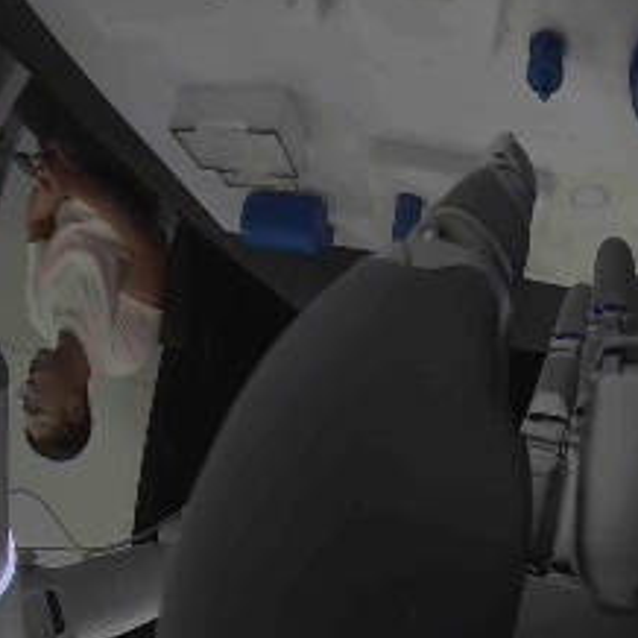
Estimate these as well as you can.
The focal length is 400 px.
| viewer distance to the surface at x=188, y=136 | 21 cm. |
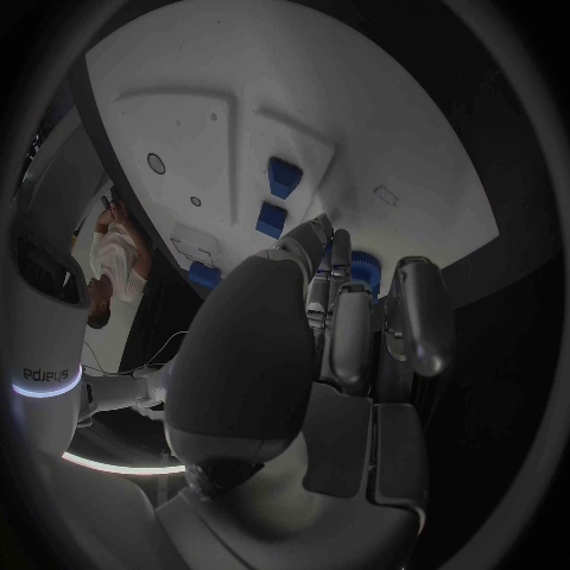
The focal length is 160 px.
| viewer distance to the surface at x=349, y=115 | 7 cm. |
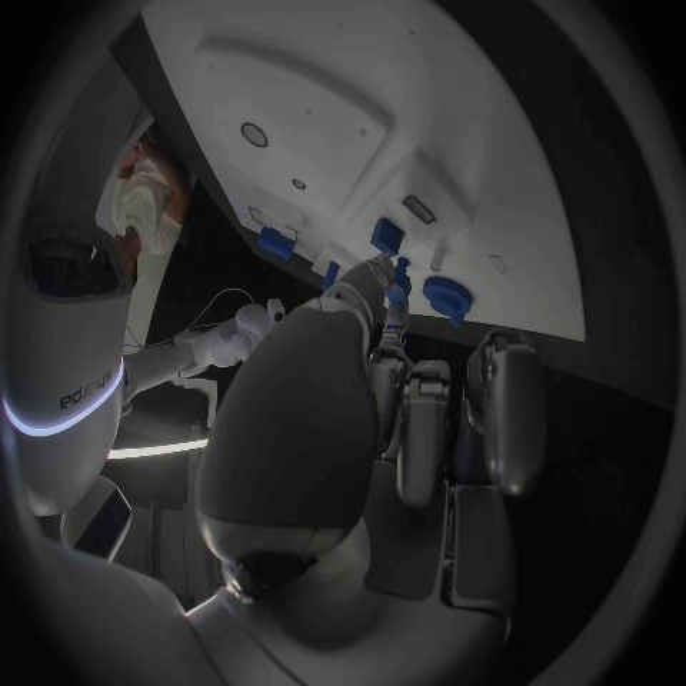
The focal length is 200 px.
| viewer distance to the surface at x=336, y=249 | 25 cm. |
